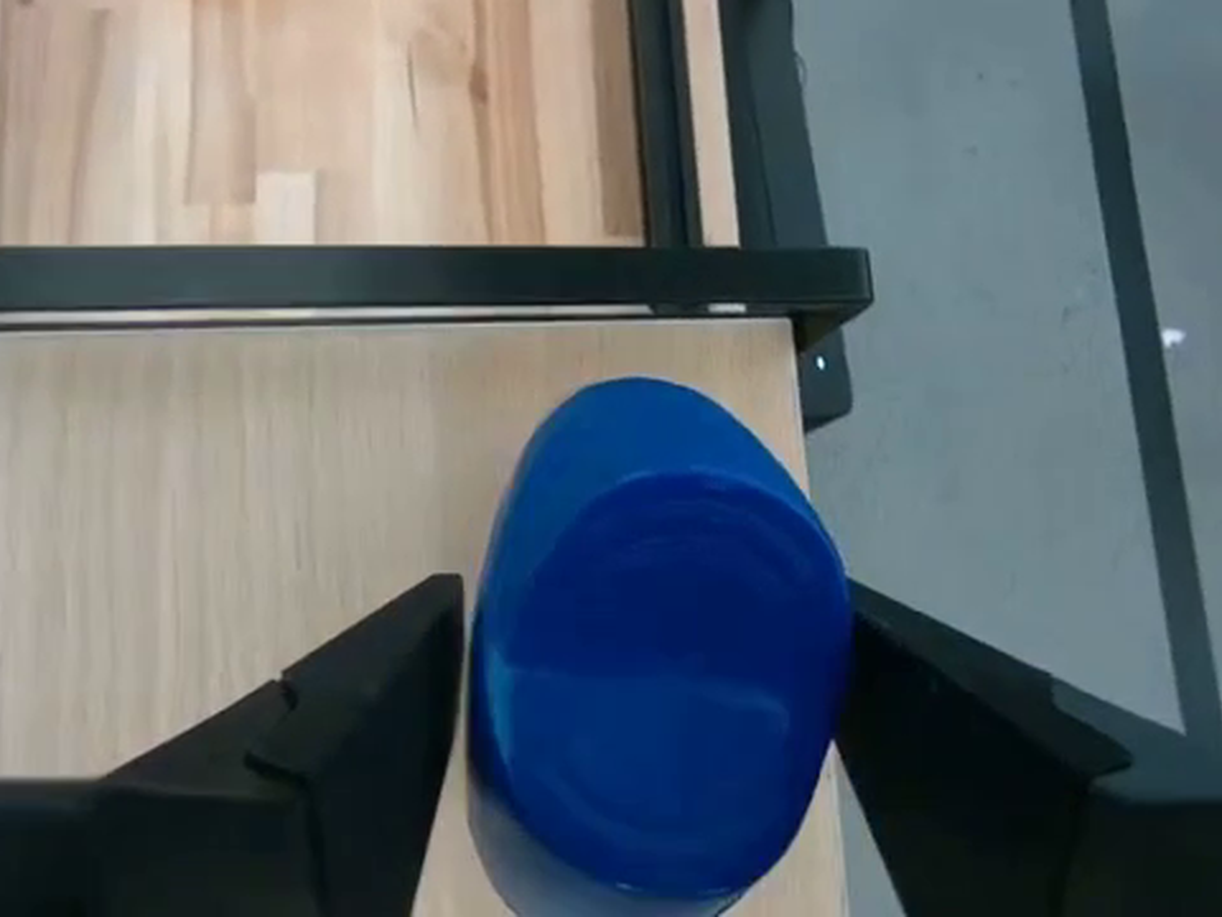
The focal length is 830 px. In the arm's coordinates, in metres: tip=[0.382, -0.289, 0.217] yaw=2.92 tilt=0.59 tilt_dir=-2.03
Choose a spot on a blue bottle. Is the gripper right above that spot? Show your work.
Blue bottle: at (650, 635)
Spot straight below the gripper: (649, 603)
Error right in the image ≈ -0.006 m
Error up in the image ≈ -0.004 m
Image right, in the arm's axes = (cos(yaw), sin(yaw)) = (cos(2.92), sin(2.92)) = (-0.976, 0.220)
Image up, in the arm's axes = (-sin(yaw), cos(yaw)) = (-0.220, -0.976)
Move = error right * image right + error up * image up = -0.006 * (-0.976, 0.220) + (-0.004) * (-0.220, -0.976) = (0.007, 0.003) m
Goal = tip + move = (0.382, -0.289) + (0.007, 0.003) = (0.389, -0.286) m
Distance to move = sqrt(0.007^2 + 0.003^2) = 0.008 m
Lined up (within 0.02 m)? 0.008 < 0.02, so yes
